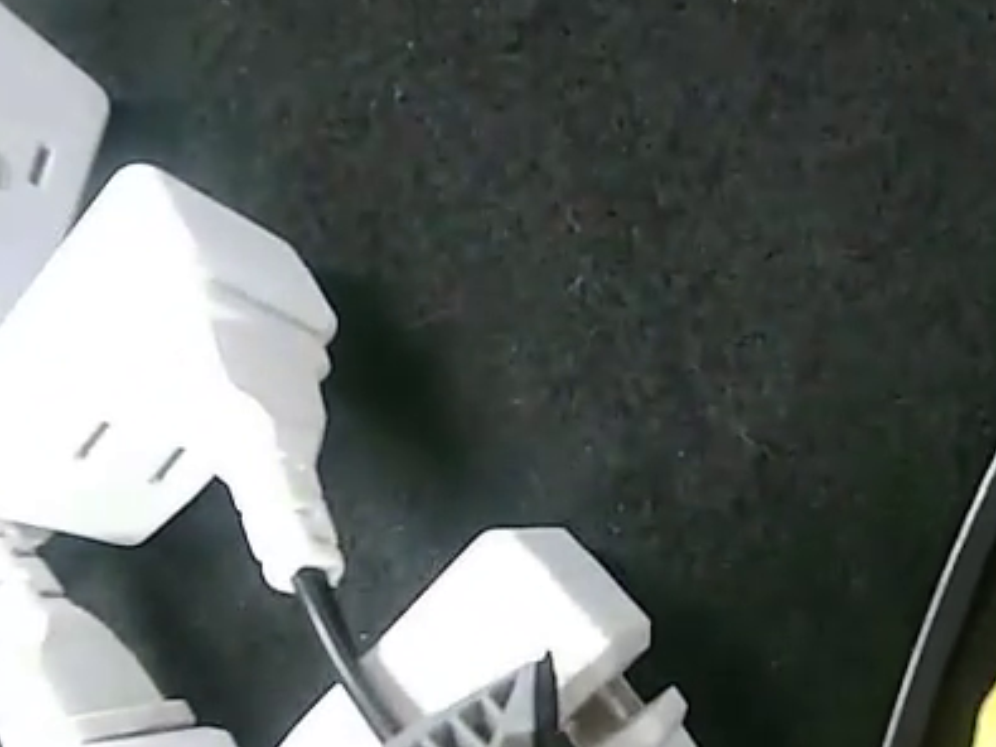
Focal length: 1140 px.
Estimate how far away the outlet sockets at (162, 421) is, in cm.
15.8
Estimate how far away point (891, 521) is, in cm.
14.5
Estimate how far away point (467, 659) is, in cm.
13.1
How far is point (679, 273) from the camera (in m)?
0.157
